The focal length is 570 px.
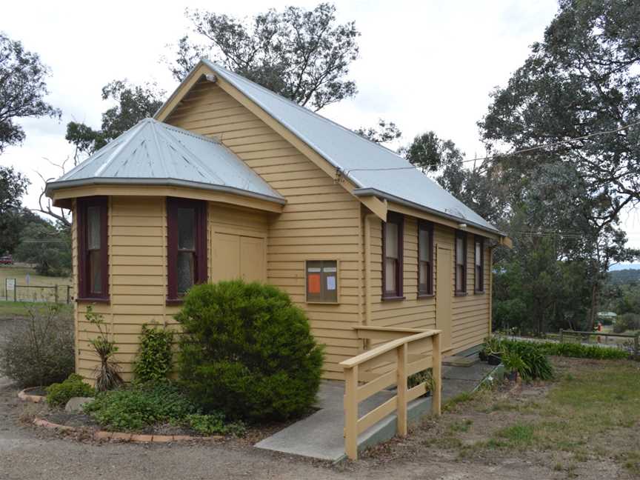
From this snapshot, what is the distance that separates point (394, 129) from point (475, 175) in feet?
16.9

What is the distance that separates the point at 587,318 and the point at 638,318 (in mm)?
6584

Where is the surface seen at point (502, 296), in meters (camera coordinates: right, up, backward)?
(9.88, -3.07, -31.08)

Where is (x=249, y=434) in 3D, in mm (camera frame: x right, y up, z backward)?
(-837, -2300, -6793)

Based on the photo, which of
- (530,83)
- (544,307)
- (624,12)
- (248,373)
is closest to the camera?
(248,373)

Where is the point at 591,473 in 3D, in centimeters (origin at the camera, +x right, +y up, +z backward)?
(276, -238, -584)

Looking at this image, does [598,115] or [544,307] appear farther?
[544,307]

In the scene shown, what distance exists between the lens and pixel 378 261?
10156 mm

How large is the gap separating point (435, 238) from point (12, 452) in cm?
921

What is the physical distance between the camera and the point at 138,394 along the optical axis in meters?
7.63

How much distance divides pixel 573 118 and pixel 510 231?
46.5ft

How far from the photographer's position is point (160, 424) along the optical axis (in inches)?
274

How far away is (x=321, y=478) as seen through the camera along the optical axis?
17.9 feet

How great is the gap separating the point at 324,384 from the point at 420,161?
2436 centimetres

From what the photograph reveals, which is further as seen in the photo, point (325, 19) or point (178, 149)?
point (325, 19)

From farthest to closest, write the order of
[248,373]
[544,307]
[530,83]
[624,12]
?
[544,307] → [530,83] → [624,12] → [248,373]

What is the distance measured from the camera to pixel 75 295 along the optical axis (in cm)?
911

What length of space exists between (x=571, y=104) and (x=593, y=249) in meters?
6.99

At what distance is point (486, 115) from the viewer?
65.8 feet

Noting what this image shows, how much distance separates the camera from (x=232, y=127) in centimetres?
1116

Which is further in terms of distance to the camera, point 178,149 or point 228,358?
point 178,149

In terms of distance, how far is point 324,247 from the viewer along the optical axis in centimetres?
1003

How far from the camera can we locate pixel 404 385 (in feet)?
23.5
